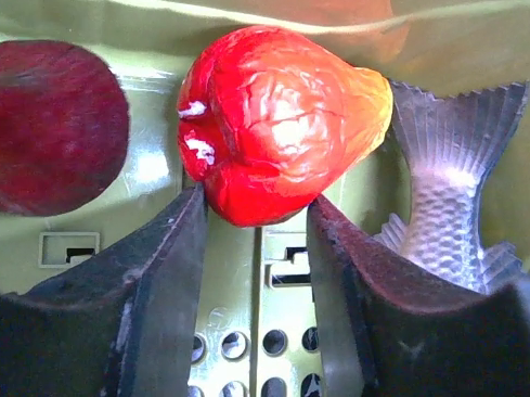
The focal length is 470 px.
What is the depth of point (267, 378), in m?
0.17
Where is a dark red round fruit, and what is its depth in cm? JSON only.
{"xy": [31, 107], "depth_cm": 12.3}
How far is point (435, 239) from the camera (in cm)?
15.8
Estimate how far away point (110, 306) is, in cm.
6.5
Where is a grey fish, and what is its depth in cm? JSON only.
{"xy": [453, 130], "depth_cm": 15.9}
